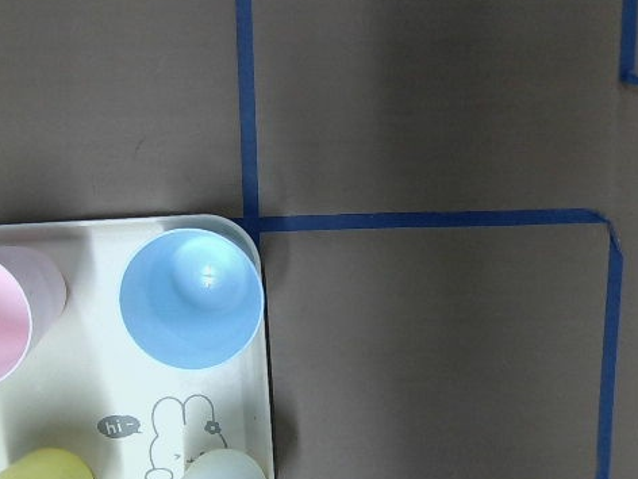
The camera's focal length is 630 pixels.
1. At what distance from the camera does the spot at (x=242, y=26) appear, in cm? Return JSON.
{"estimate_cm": 39.3}
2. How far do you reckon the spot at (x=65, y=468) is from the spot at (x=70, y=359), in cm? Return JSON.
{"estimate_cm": 7.0}
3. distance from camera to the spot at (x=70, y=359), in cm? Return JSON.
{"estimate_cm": 41.2}
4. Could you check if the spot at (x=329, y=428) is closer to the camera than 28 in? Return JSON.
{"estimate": true}
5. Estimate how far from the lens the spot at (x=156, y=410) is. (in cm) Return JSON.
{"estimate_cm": 42.0}
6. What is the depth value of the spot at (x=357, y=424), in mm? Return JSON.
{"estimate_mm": 429}
